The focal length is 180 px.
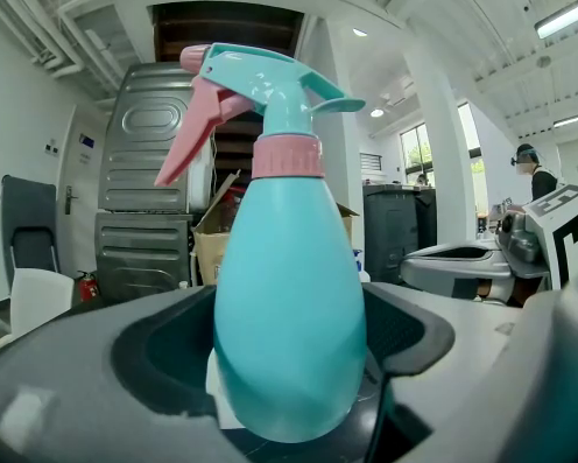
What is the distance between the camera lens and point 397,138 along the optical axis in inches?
269.44

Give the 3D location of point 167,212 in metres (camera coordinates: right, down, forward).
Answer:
(-0.547, -0.069, 0.696)

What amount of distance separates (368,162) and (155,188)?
7.702m

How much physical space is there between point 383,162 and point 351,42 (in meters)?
5.248

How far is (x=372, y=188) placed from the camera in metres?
1.056

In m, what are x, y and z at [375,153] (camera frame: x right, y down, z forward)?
(3.783, -3.270, 6.643)

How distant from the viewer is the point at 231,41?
95.0 centimetres

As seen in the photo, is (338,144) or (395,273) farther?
(395,273)

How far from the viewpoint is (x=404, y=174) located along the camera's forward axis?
23.147 ft

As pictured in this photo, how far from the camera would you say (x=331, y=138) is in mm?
971

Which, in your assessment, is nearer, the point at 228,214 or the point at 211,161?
the point at 228,214

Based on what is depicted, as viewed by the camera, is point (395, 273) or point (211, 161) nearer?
point (211, 161)

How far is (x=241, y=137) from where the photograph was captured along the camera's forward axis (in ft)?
6.189

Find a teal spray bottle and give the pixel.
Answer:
[289, 290]

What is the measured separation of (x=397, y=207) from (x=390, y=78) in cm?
550.2

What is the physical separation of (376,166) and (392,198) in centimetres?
701.1

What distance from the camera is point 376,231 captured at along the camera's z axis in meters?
1.081

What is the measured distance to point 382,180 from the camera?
268.05 inches
